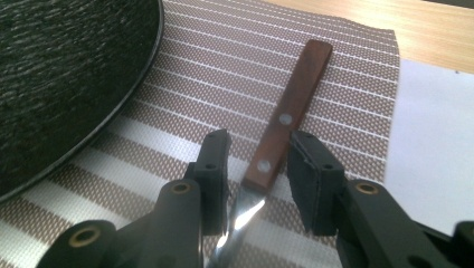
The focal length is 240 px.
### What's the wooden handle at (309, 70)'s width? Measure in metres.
0.014m

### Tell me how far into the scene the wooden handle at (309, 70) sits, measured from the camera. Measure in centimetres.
13.1cm

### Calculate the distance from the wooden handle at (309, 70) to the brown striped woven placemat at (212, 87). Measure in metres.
0.054m

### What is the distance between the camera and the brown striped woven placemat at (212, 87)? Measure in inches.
5.5in

